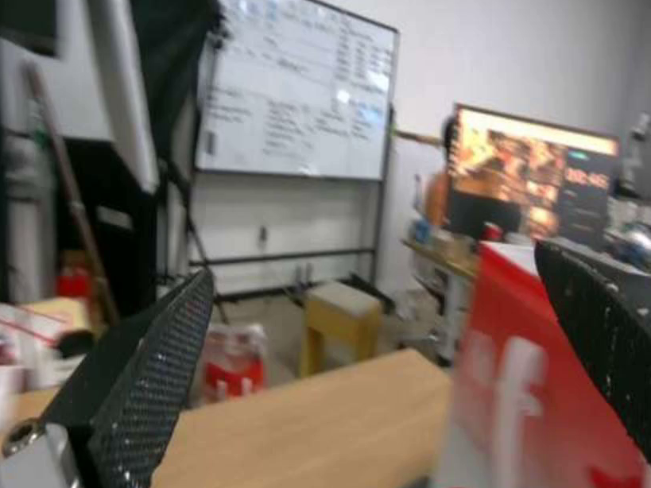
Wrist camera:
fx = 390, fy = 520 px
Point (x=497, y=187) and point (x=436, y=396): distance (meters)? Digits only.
0.86
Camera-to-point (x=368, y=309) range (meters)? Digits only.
2.00
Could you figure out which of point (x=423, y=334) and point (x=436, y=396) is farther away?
point (x=423, y=334)
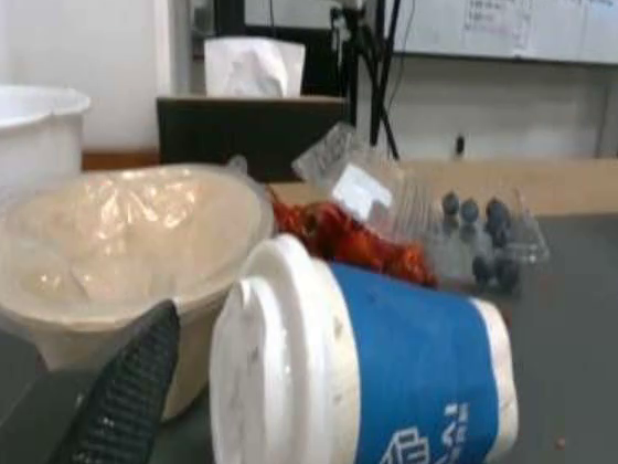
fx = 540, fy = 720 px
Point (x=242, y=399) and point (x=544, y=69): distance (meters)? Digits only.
3.17
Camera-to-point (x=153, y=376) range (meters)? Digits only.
0.11
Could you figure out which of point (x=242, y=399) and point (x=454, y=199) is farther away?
point (x=454, y=199)
